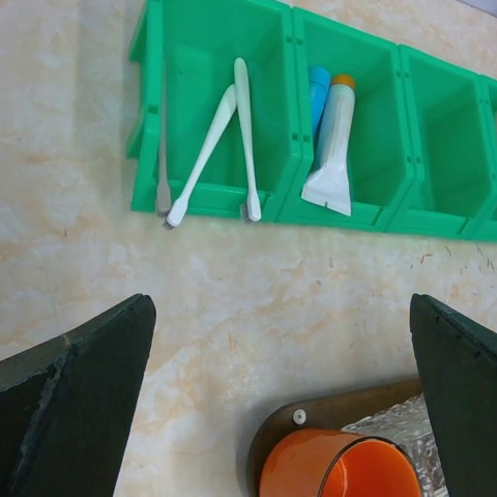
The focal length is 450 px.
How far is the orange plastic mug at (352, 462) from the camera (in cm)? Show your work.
True size ≈ 10.5 cm
Edge pixels: (265, 462), (410, 462)
Apparent size = 410 - 265 = 145 px
Distance from the camera = focal length × true size / apparent size = 450 × 10.5 / 145 = 32.6 cm
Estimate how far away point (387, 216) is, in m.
0.44
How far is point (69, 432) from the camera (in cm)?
9.1
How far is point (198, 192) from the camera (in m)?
0.35
